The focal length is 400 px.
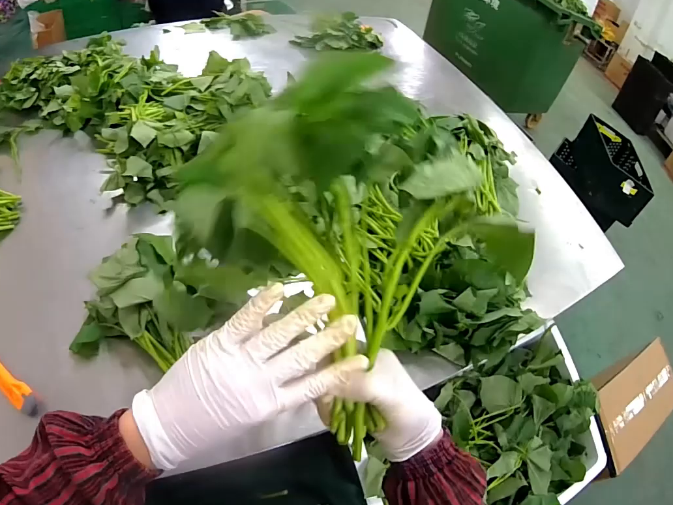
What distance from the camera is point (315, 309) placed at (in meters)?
0.265

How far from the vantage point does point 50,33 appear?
1677mm

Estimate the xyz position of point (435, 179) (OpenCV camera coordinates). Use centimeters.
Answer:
(9.6, -6.8, 37.1)

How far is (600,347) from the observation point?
1.840 m

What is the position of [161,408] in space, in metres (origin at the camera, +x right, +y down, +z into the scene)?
(-0.118, 0.111, 0.245)

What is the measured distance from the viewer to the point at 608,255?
921 millimetres

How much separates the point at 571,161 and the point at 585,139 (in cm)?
26.4

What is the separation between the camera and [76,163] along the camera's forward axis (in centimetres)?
66.5

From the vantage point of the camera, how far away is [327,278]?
0.327 meters

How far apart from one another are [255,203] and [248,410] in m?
0.159

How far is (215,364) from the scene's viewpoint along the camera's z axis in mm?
247

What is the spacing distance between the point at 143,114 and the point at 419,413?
695mm

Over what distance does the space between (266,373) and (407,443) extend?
171 mm

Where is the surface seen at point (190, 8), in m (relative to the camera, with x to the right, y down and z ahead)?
(-0.704, -1.280, 1.704)

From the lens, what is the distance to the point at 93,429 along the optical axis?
240 mm

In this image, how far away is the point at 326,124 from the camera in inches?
12.36
